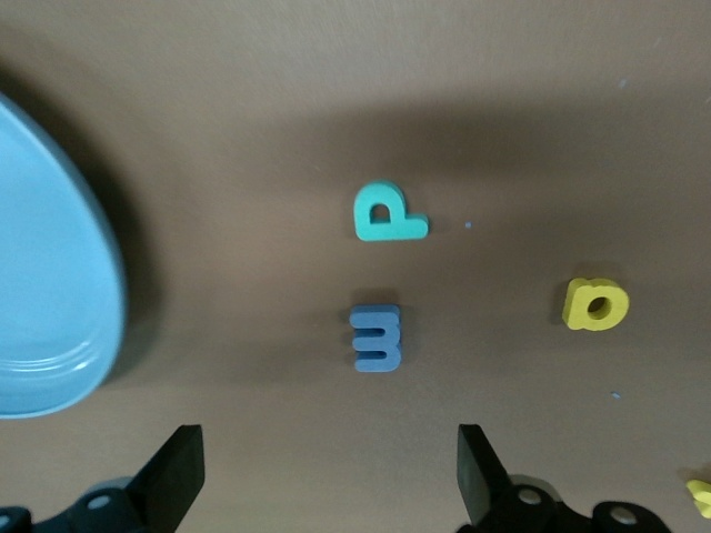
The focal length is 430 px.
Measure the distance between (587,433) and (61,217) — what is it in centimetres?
29.2

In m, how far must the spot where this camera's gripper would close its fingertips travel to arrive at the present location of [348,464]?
0.116

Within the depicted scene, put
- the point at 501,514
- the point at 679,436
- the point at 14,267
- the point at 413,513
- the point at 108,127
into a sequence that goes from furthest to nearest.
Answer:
1. the point at 413,513
2. the point at 679,436
3. the point at 14,267
4. the point at 108,127
5. the point at 501,514

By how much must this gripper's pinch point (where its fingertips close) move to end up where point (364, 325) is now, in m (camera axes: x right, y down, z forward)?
(0.013, -0.035, 0.049)

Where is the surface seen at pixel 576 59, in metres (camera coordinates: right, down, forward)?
(0.082, -0.080, 0.160)

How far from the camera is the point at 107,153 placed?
0.191 metres

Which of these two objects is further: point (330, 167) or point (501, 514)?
point (330, 167)

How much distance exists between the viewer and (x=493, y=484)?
0.114 metres

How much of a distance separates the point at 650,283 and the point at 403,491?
0.186 m

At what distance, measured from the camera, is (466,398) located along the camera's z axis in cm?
23.4

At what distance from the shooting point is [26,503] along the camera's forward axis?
0.310m

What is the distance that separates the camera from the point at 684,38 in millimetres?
154

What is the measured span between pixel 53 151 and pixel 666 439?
329 millimetres

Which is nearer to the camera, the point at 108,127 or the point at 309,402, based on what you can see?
the point at 108,127

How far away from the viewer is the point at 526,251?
0.195 metres

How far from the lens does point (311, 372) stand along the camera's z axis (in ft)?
0.773

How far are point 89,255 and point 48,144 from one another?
0.186ft

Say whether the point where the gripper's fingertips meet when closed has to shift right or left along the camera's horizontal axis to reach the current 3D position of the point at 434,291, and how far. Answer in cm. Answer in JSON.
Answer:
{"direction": "right", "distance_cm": 4.7}

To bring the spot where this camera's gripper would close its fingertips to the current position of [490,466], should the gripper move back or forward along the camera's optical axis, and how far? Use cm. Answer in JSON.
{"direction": "back", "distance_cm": 4.5}

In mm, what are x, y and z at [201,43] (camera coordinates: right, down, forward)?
(-62, -90, 169)

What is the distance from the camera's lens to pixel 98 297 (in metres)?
0.213

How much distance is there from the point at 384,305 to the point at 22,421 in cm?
24.9

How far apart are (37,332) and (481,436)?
23.4 cm

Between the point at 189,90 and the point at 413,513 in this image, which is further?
the point at 413,513

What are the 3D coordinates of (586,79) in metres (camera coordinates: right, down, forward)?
(0.087, -0.073, 0.163)

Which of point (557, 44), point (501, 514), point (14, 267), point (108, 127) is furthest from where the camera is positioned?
point (14, 267)

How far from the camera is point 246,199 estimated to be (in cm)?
19.6
